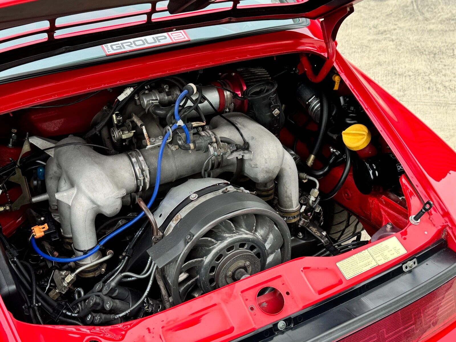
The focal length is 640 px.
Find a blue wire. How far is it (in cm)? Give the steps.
Pixel: (122, 227)
Edge pixels: (56, 262), (186, 91)
Size in the image = sqrt((186 - 56)^2 + (262 - 91)^2) = 215 px
Physical size: about 45.4 cm
Distance = focal length * physical size / size in the image = 640 * 45.4 / 215 = 135.1 cm
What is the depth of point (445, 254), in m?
1.339
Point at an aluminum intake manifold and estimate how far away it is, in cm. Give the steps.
Pixel: (119, 174)
Edge pixels: (48, 191), (289, 154)
Size in the image = sqrt((289 - 48)^2 + (191 - 154)^2) = 244 px
Physical size: about 52.6 cm
Distance = focal length * physical size / size in the image = 640 * 52.6 / 244 = 138.0 cm
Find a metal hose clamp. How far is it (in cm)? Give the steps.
Pixel: (139, 169)
Edge pixels: (133, 149), (145, 189)
Size in the image = sqrt((145 - 133)^2 + (189 - 149)^2) = 42 px
Physical size: about 9.0 cm
Distance = focal length * physical size / size in the image = 640 * 9.0 / 42 = 137.1 cm
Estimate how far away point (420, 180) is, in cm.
140.3
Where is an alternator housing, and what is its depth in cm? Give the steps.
Pixel: (217, 239)
Edge pixels: (154, 260), (282, 219)
Size in the image = sqrt((282 - 154)^2 + (260 - 219)^2) = 134 px
Physical size: about 27.2 cm
Distance = focal length * physical size / size in the image = 640 * 27.2 / 134 = 129.9 cm
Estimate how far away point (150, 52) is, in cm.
138.8
